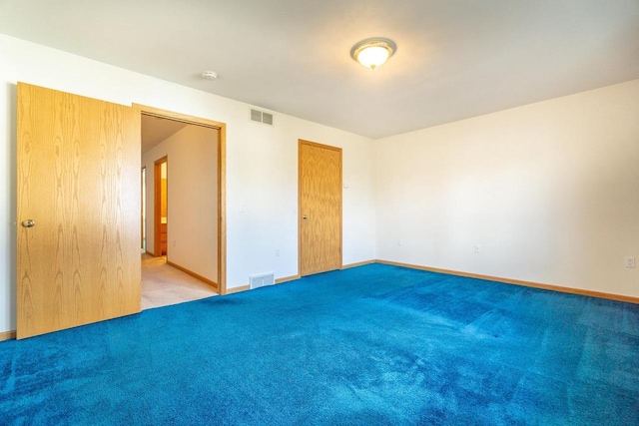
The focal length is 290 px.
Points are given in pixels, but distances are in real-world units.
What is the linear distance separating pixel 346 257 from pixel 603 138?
3884 millimetres

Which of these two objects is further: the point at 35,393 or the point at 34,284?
the point at 34,284

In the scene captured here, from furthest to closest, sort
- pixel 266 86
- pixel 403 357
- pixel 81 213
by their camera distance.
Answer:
pixel 266 86
pixel 81 213
pixel 403 357

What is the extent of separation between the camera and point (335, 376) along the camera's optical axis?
1.84 metres

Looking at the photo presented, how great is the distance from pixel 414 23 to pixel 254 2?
1202mm

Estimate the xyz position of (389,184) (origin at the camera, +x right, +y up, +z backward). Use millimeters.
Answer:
(1381, 568, -5723)

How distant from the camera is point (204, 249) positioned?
4.45 m

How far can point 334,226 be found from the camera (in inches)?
204

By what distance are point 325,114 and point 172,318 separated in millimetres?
3345

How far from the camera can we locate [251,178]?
13.2 ft

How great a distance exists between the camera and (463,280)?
172 inches

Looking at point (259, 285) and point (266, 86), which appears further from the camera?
point (259, 285)

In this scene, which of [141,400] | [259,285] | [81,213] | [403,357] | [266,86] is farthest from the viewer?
[259,285]

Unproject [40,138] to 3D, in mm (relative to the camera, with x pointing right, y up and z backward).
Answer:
(-2341, 628, -2447)

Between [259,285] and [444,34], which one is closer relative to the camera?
[444,34]

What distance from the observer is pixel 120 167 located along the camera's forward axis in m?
2.87

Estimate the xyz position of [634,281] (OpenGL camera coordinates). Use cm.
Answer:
(360, -79, -333)

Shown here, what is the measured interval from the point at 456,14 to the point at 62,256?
12.3 feet

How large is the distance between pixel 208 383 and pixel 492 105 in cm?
456

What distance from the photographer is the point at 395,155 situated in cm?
562

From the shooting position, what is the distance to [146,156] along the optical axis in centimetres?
723

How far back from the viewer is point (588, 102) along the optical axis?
3.58 metres

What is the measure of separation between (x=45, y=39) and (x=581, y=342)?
199 inches
